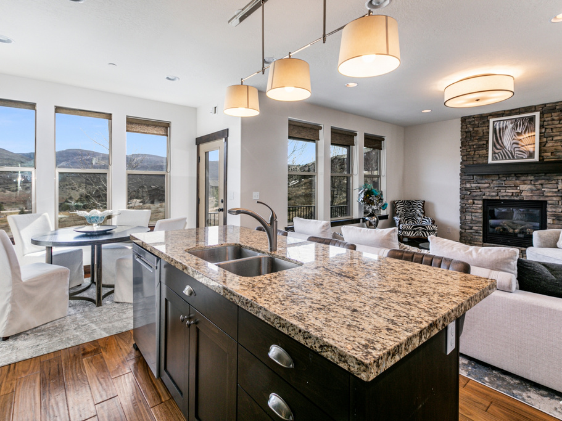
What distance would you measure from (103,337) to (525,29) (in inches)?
180

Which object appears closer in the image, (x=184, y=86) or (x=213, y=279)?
(x=213, y=279)

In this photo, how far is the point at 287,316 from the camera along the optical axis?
825 millimetres

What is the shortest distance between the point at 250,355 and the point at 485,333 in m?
1.86

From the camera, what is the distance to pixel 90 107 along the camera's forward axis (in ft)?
13.9

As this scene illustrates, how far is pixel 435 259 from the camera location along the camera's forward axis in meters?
1.88

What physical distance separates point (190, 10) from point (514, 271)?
9.93ft

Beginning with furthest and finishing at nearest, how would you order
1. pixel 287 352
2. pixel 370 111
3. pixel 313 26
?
pixel 370 111
pixel 313 26
pixel 287 352

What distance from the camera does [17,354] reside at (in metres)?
2.15

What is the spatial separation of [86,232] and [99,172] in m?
1.77

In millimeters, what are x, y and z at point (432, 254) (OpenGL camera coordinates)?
(1062, -312, -2134)

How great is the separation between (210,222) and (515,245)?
219 inches

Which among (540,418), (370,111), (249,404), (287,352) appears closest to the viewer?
(287,352)

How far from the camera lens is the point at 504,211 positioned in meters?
5.85

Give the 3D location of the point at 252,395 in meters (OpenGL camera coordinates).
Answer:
(-0.10, -0.62, -1.00)

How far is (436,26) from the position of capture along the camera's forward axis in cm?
269

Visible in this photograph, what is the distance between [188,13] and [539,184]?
615cm

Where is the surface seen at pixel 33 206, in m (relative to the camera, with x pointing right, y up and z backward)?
(-3.33, 0.05, -3.90)

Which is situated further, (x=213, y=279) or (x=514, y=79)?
(x=514, y=79)

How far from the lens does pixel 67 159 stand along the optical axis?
418cm

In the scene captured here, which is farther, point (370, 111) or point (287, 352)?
point (370, 111)

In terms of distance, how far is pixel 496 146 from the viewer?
5.77 metres

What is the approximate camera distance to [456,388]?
1136 mm
